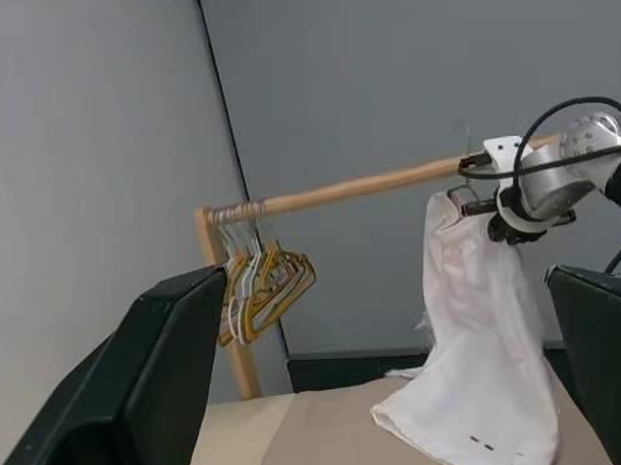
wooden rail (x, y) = (365, 186)
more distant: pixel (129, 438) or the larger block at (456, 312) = larger block not found
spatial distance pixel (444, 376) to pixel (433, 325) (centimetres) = 7.3
